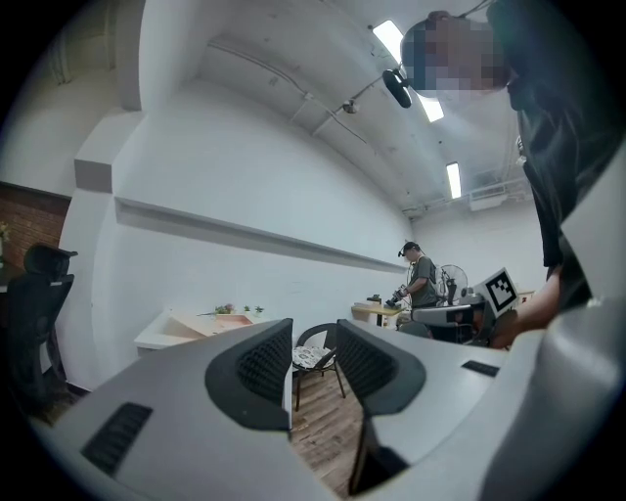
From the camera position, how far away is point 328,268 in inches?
73.35

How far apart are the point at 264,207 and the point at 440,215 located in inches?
191.58

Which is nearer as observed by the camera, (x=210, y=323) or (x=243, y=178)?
(x=210, y=323)

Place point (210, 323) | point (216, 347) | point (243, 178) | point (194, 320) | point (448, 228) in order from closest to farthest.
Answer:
point (216, 347) → point (194, 320) → point (210, 323) → point (243, 178) → point (448, 228)

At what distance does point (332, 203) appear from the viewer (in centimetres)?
186.0

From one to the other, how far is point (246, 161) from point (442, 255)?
499.7 centimetres

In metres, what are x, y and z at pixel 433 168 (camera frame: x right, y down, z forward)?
(2.492, -1.702, 2.369)

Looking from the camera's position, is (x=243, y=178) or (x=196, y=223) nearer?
(x=196, y=223)

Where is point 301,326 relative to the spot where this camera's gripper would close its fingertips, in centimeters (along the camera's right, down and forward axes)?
(-15.1, 78.0, 138.3)

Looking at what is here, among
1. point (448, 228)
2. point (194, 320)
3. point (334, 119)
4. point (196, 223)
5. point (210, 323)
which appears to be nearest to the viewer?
point (194, 320)

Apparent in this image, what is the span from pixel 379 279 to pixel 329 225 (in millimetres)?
1656

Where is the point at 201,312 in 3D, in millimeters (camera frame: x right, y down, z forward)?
(-880, 491, 934)

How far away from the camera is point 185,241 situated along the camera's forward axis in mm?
937

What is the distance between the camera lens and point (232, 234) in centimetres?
119.3

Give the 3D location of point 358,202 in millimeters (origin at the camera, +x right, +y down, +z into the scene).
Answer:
(709, -778, 2288)

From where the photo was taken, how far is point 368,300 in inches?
90.31

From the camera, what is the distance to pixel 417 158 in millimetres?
2212

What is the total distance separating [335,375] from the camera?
54.84 inches

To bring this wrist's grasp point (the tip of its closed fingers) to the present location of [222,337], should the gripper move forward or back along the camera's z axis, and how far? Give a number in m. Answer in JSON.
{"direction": "back", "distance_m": 0.037}

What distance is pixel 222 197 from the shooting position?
102.4 cm

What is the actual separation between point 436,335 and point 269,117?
225.5 cm

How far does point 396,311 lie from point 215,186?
2389 mm

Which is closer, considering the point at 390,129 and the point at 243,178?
the point at 243,178

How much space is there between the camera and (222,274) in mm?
1095

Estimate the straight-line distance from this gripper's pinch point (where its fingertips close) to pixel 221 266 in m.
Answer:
1.26

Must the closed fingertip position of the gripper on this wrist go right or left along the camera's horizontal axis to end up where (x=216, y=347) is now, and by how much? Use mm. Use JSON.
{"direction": "left", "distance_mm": 59}

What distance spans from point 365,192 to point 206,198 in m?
2.42
